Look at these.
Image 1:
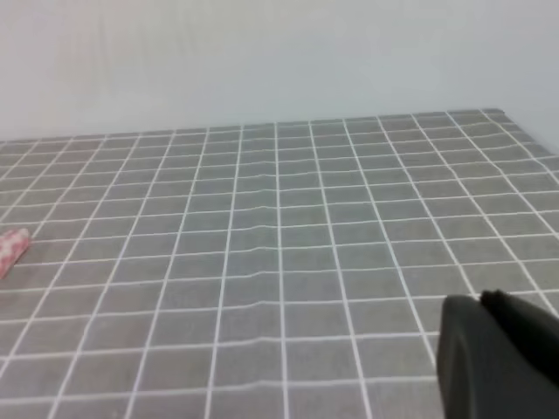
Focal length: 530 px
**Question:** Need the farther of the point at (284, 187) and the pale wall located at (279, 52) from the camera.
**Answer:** The pale wall located at (279, 52)

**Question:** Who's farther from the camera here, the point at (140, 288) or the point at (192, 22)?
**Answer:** The point at (192, 22)

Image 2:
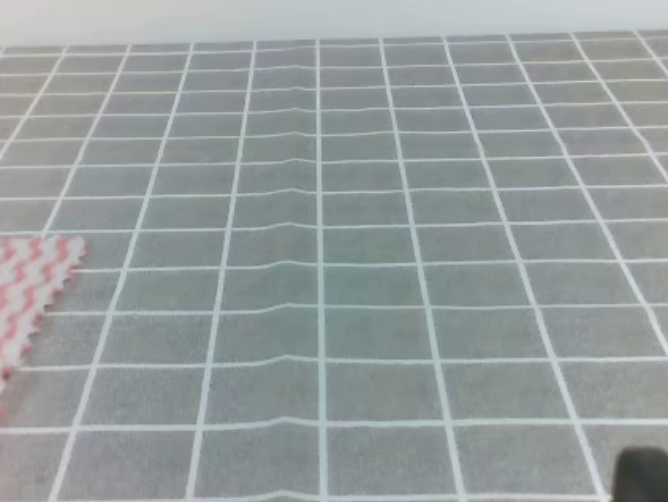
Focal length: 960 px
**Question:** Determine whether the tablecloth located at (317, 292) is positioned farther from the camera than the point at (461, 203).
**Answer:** No

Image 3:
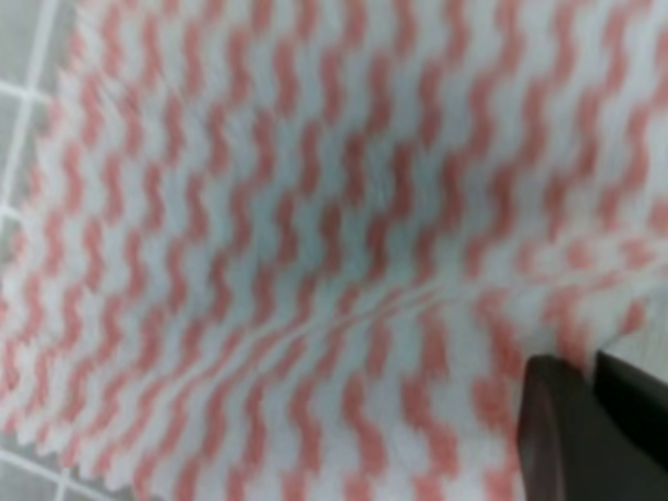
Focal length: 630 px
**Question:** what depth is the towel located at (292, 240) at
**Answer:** About 7.0 inches

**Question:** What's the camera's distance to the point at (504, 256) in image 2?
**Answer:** About 18.5 inches

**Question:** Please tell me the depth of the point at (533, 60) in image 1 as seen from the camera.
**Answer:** About 28.4 inches

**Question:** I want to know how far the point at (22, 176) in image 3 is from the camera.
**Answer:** About 8.3 inches

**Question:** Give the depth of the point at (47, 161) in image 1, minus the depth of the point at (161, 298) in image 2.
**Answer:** 9.9 inches

